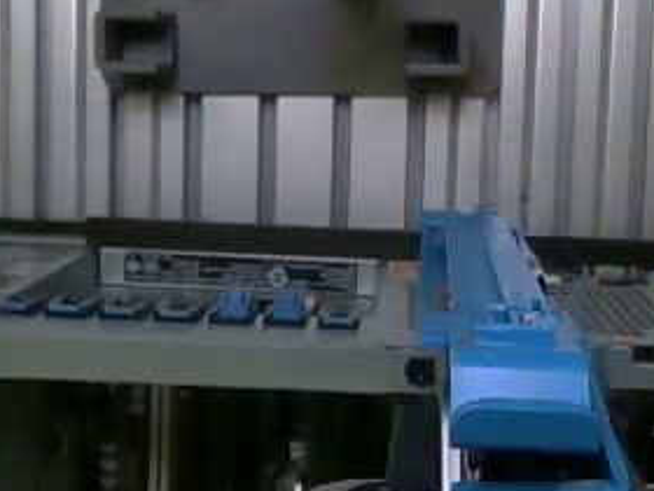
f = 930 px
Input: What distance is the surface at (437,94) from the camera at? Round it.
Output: Somewhere near 48 centimeters.
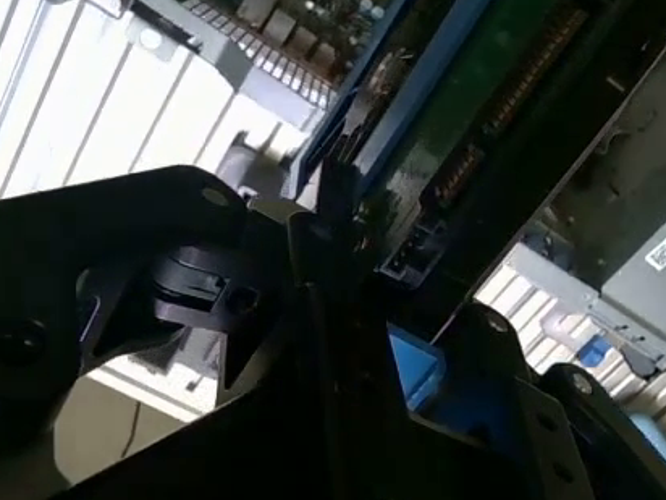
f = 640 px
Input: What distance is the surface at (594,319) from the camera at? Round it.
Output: Somewhere near 36 centimeters.
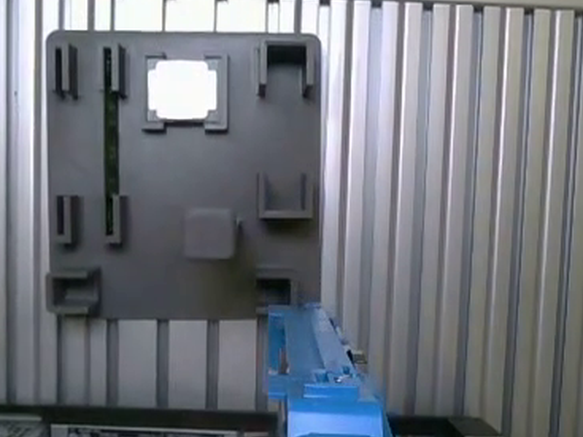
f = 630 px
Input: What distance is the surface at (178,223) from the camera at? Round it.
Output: Somewhere near 48 centimeters.
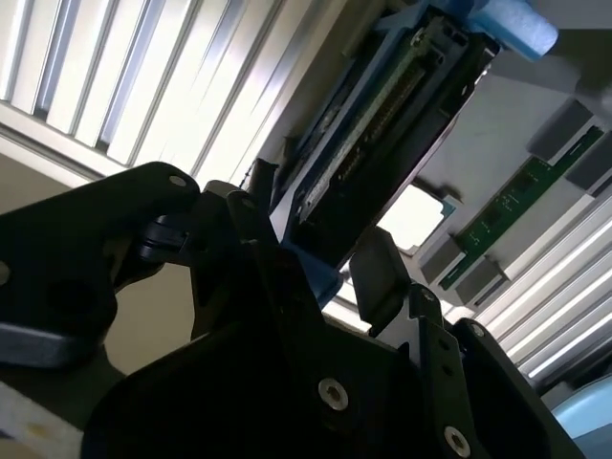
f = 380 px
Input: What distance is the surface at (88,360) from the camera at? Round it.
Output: Somewhere near 6 centimeters.
